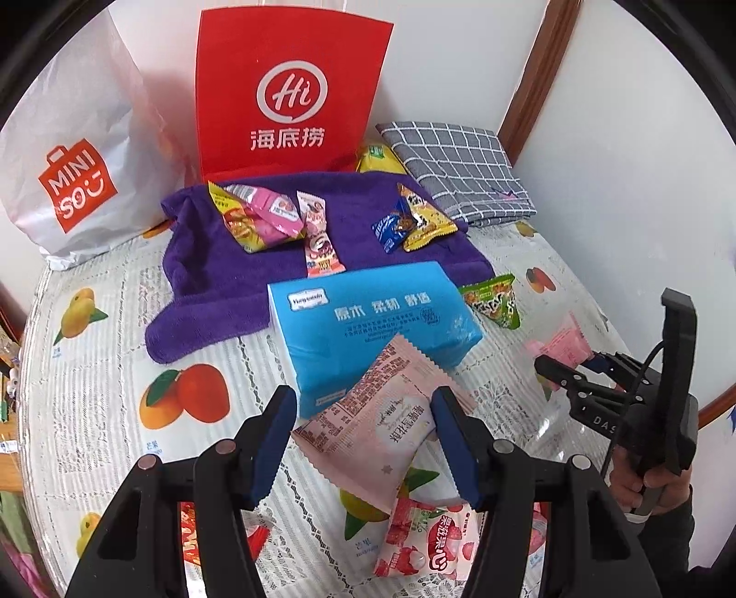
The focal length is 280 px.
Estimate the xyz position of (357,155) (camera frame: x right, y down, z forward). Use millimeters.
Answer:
(-10, -259, 393)

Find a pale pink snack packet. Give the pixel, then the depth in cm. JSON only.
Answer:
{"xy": [373, 414], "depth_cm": 11.7}

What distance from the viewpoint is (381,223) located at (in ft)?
1.07

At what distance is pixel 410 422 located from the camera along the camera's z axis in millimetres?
115

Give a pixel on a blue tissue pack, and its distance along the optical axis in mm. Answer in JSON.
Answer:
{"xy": [368, 318], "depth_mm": 195}

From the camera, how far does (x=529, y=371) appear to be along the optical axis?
27.6cm

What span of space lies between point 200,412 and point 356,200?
334 mm

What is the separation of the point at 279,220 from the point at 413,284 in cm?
12.8

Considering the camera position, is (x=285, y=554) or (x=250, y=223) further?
(x=250, y=223)

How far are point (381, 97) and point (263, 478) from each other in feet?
1.78

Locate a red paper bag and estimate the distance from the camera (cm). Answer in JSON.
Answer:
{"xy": [290, 92], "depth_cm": 23.9}

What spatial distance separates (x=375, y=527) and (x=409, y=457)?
0.10 m

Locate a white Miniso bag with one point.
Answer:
(69, 161)

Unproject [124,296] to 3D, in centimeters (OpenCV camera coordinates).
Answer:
(-24.8, -2.4, 21.6)

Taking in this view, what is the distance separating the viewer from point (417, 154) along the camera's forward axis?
1.336 ft

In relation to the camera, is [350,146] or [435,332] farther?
[350,146]

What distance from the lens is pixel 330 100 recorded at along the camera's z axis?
26.7 centimetres

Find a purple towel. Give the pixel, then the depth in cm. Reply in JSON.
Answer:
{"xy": [212, 276], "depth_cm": 25.3}

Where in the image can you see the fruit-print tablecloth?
(92, 377)

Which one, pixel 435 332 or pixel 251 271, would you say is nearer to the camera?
pixel 435 332

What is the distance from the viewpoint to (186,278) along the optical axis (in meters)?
0.21

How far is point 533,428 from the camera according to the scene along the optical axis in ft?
0.76

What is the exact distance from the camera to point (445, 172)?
42.7 centimetres
